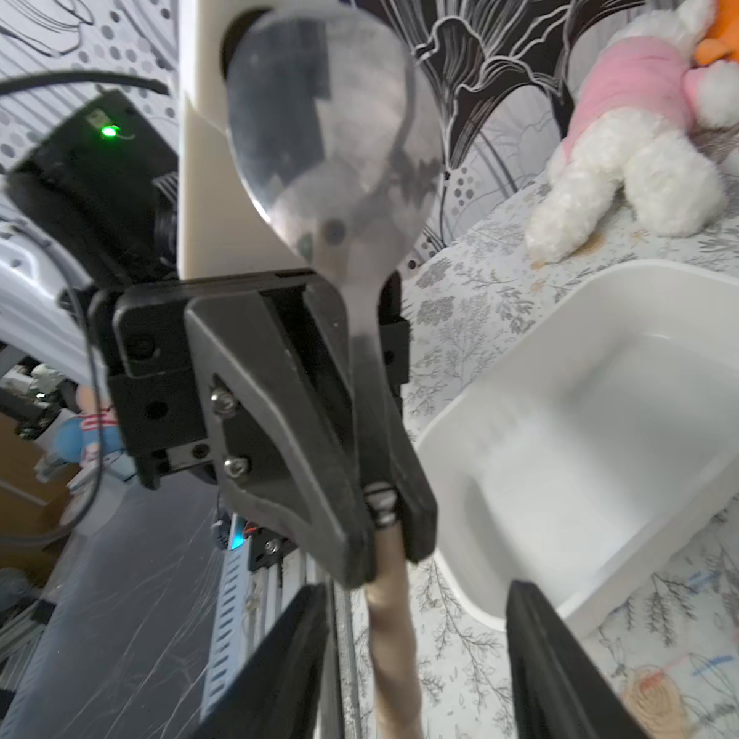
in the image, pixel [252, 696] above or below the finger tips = below
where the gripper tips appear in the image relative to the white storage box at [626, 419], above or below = below
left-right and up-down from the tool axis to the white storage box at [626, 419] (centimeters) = right by 15.2, down by 7.9
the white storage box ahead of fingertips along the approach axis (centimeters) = 19.6
